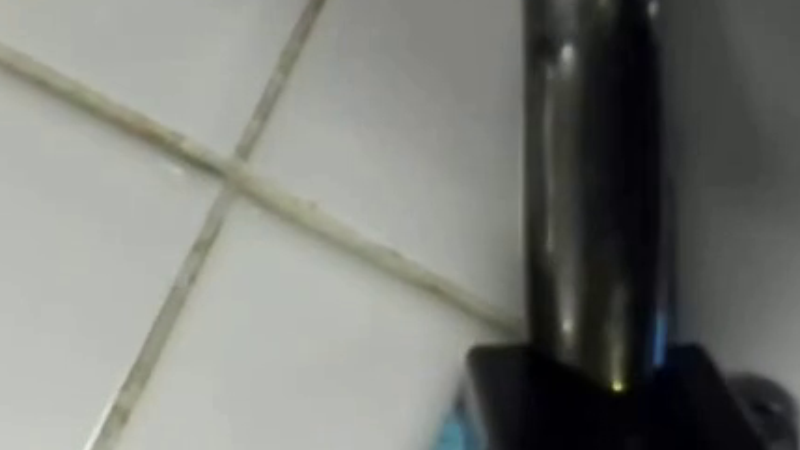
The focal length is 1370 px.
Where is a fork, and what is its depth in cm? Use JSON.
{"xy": [597, 148], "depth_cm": 15.8}
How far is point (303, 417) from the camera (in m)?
0.18
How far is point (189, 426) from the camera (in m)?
0.19
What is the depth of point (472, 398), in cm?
15.6
